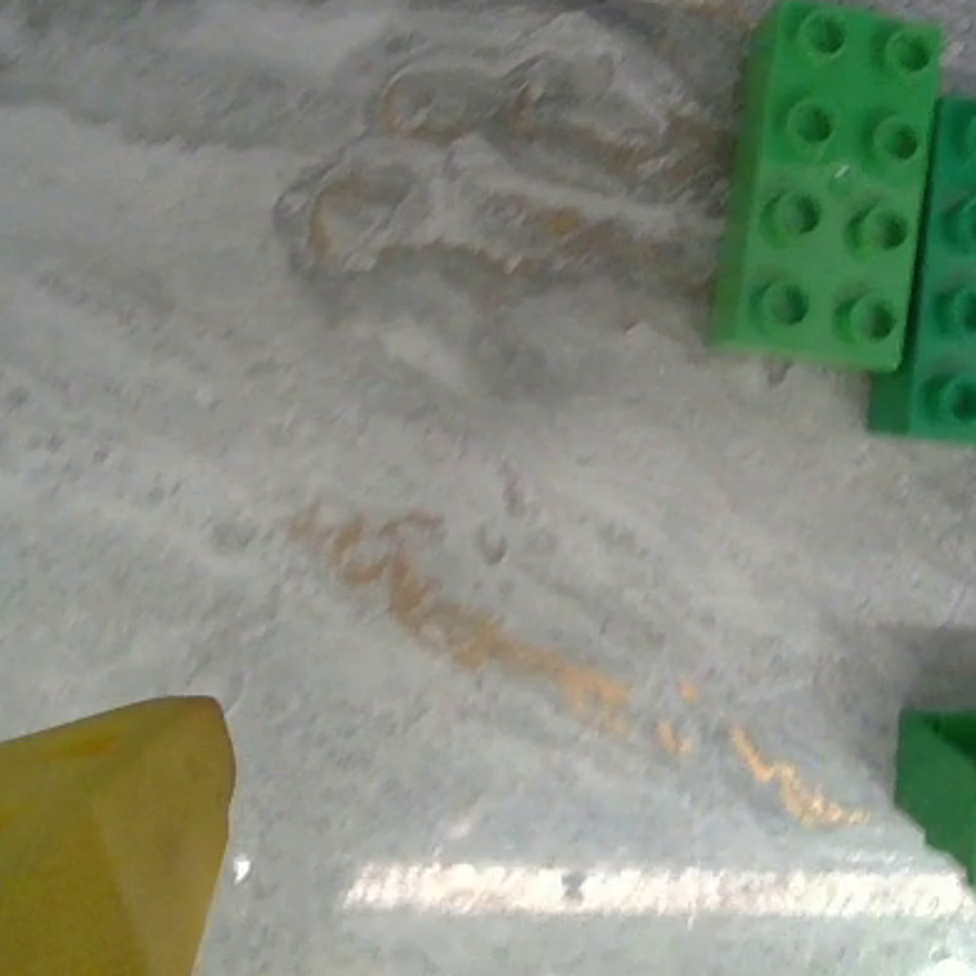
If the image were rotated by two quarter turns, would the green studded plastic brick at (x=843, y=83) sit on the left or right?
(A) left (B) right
(A) left
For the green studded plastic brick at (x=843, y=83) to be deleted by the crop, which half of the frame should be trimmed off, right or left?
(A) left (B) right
(B) right
